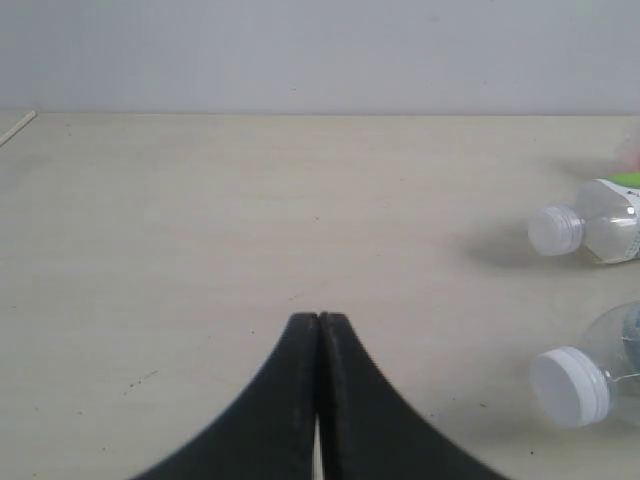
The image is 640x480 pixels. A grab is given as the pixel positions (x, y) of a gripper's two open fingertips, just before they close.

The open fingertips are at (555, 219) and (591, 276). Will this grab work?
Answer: Yes

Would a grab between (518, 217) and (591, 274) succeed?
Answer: Yes

